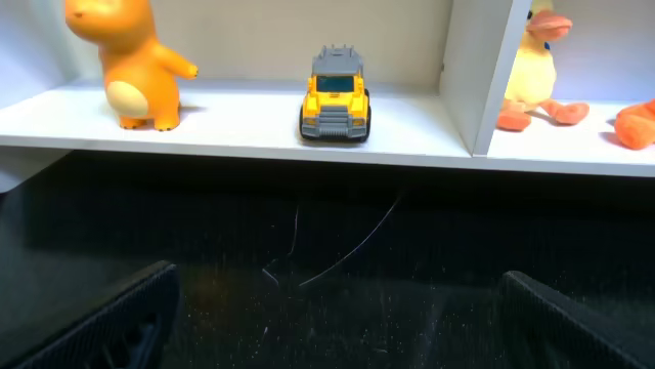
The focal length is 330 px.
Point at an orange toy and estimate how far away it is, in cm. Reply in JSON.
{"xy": [636, 118], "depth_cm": 27.7}
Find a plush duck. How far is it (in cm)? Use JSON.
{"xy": [533, 77], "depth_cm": 31.7}
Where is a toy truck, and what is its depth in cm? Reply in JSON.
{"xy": [335, 112], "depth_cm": 27.5}
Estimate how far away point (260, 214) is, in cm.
36.4
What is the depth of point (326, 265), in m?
0.30
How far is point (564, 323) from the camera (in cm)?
7.1
